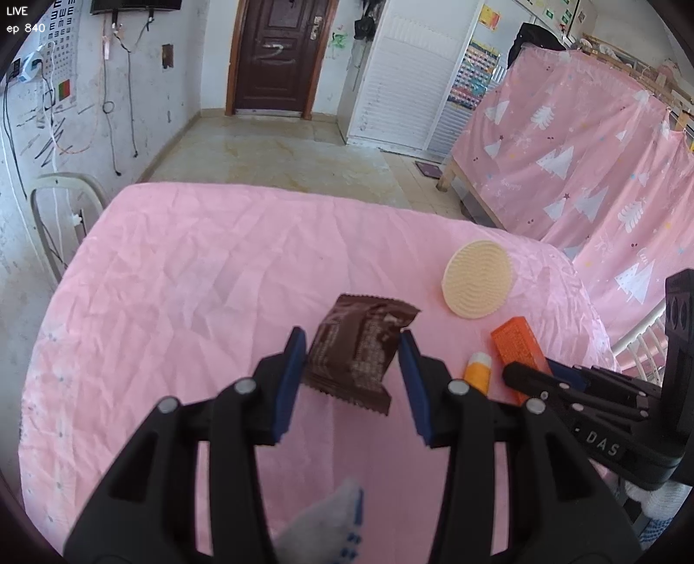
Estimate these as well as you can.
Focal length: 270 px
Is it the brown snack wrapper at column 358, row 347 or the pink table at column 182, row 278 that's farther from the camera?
It's the pink table.
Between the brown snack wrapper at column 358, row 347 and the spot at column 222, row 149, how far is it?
Best guess: 2.096 meters.
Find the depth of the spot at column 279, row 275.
The depth is 0.171 meters.
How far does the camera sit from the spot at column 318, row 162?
It's roughly 1.824 meters from the lens.
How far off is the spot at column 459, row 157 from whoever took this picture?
It's roughly 1.703 meters from the lens.
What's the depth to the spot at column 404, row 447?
Looks like 0.119 meters.
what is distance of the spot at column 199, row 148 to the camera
About 1.649 meters from the camera.
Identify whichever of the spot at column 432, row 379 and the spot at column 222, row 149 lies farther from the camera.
The spot at column 222, row 149 sits farther back.
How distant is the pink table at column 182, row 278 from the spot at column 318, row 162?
I get 1.867 meters.
